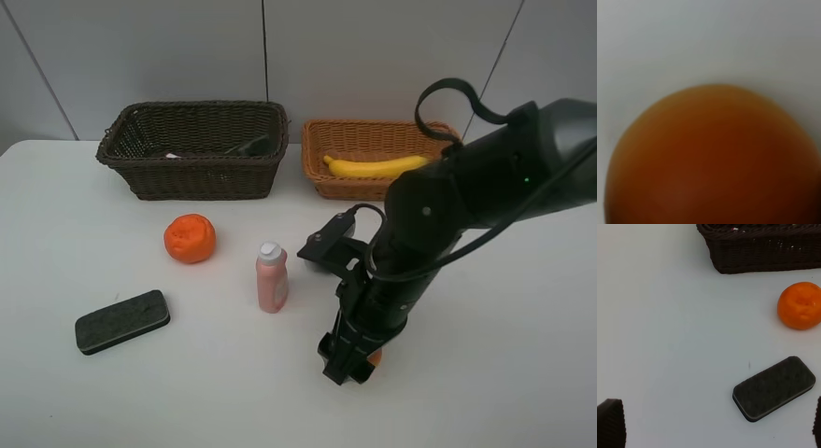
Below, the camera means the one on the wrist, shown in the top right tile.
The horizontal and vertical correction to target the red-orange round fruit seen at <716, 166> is 0.3 cm to the right and 1.8 cm up.
